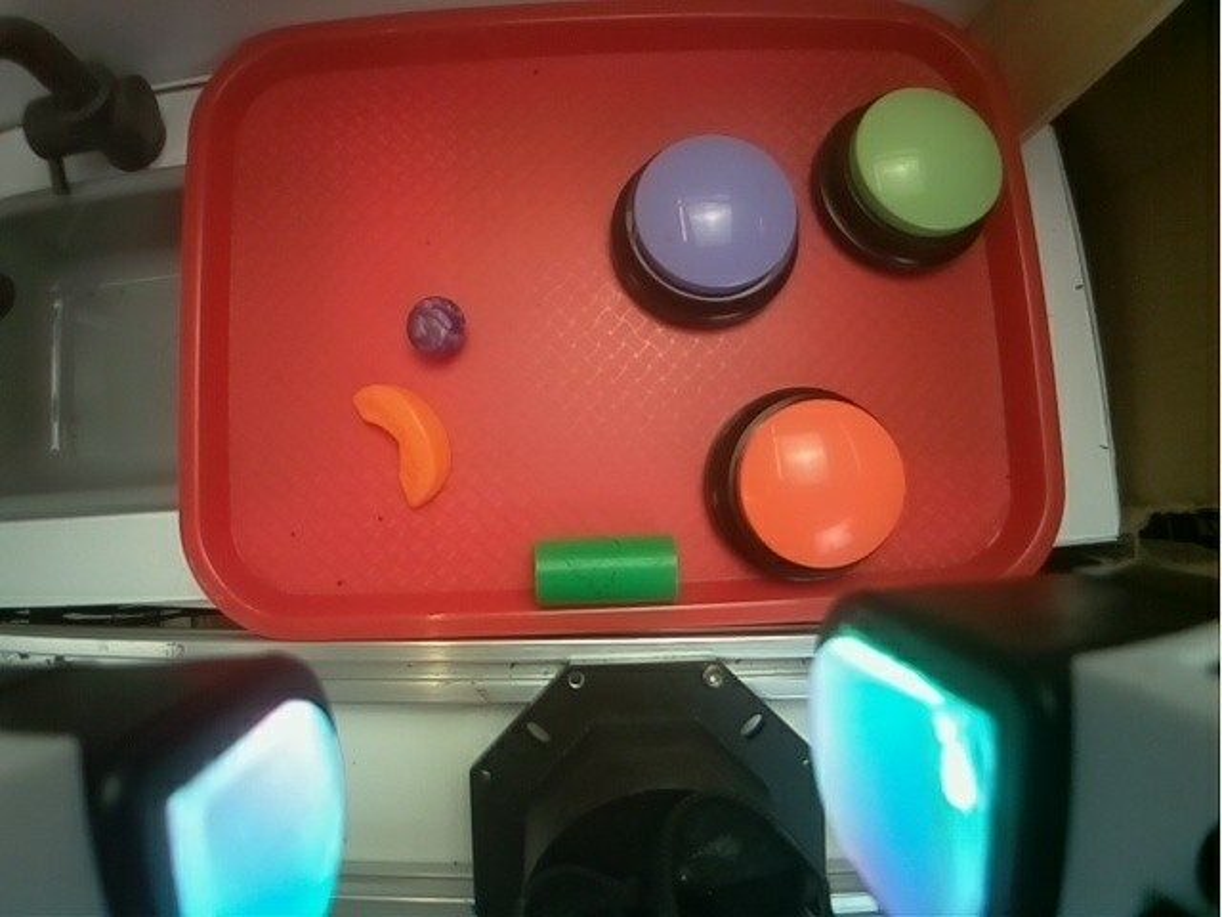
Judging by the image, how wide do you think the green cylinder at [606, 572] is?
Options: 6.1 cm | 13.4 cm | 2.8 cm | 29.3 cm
2.8 cm
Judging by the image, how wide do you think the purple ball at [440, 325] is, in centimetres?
2.5 cm
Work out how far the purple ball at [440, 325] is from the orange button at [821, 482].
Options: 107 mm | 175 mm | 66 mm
175 mm
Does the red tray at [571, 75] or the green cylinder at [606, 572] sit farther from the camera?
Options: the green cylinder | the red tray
the red tray
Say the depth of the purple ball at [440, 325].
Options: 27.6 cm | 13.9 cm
27.6 cm
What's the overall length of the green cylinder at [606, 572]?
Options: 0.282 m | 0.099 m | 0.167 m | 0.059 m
0.059 m
